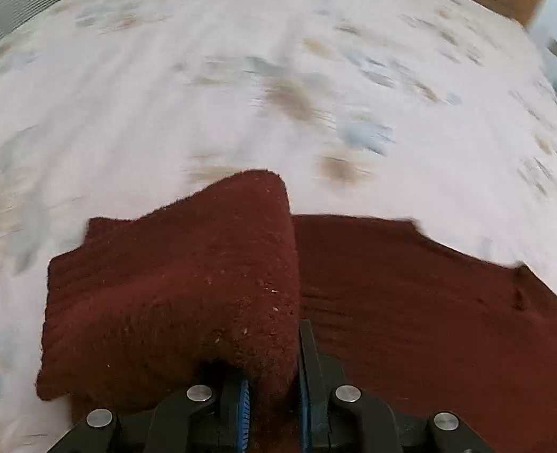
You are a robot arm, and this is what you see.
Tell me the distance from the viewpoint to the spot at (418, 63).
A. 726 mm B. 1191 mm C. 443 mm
A.
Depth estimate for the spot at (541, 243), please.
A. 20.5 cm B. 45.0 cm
B.
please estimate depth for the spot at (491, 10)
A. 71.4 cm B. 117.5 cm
B.
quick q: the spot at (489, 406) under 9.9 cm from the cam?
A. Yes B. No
B.
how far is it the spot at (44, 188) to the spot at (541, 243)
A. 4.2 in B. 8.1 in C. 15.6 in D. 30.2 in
D.
